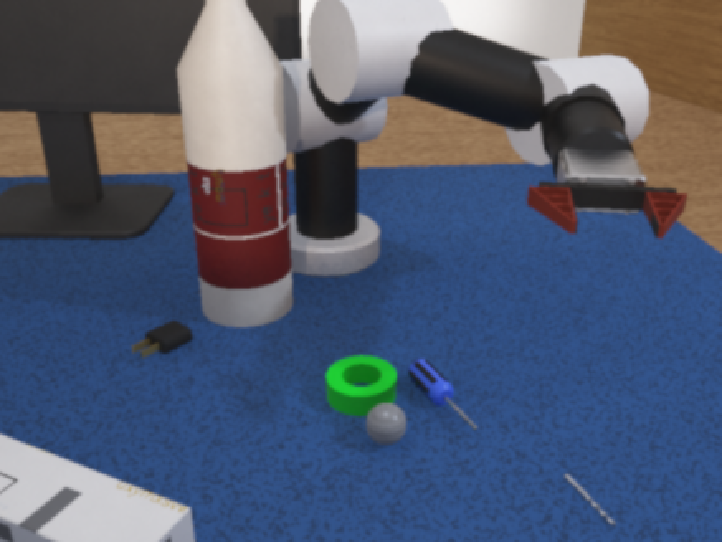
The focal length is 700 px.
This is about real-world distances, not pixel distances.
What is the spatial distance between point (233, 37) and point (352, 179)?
22.4 centimetres

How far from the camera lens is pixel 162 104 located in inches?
34.03

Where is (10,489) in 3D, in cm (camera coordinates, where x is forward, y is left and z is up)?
(44.3, 20.7, -12.9)

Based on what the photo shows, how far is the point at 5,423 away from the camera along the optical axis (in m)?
0.554

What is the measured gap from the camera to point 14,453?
0.472 meters

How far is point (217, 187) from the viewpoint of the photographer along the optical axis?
2.019ft

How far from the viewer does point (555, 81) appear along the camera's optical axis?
0.583 m

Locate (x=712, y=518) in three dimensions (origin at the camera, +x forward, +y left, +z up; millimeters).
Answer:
(452, -232, -163)

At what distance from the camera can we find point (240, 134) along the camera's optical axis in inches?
23.41

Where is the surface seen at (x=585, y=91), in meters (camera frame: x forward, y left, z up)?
(0.568, -0.188, 0.150)

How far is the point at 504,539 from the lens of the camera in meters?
0.442

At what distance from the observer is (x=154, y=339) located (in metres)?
0.634

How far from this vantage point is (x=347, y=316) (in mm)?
692
